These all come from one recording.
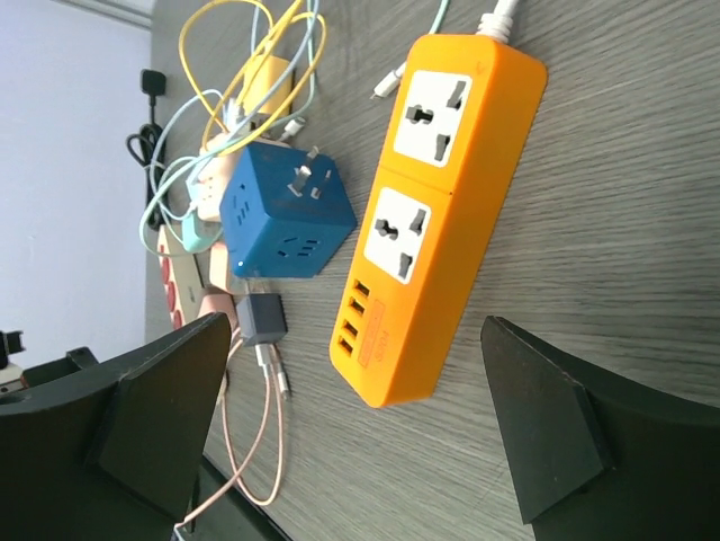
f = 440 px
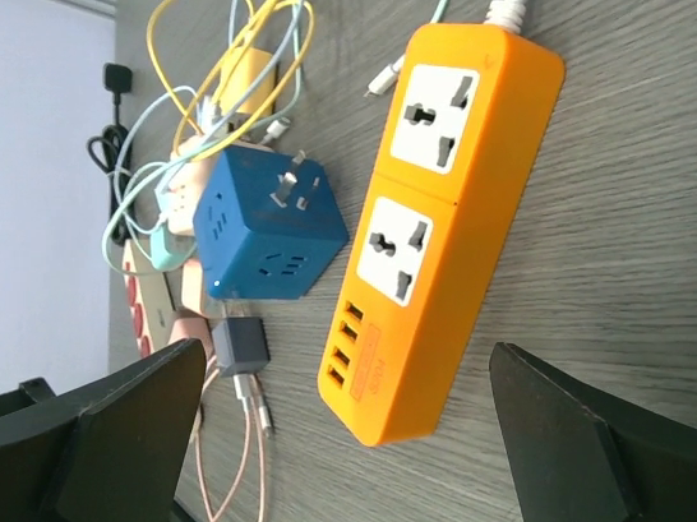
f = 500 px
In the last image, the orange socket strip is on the right.
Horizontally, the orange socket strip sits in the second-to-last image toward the right.
